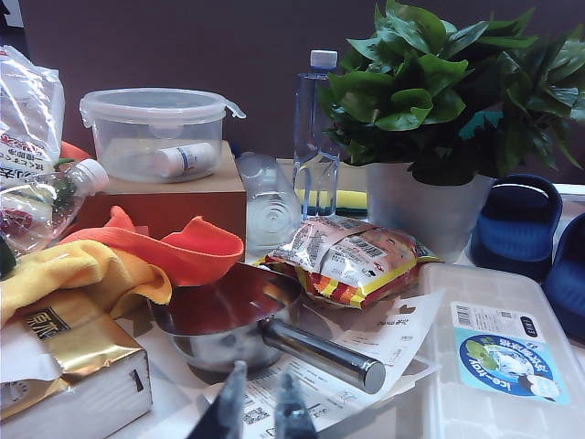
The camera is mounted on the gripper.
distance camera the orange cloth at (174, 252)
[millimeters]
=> 375 millimeters
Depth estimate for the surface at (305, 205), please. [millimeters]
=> 554 millimeters
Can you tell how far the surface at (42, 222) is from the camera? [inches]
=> 14.8 inches
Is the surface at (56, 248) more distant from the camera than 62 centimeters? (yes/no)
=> no
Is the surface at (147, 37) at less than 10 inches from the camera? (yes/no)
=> no
